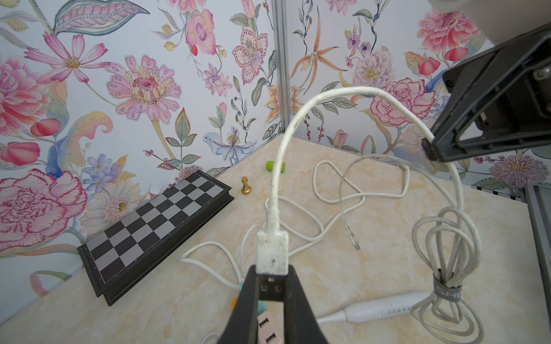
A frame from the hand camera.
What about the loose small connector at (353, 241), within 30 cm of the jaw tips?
No
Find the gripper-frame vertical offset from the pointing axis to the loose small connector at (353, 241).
Down: 22.4 cm
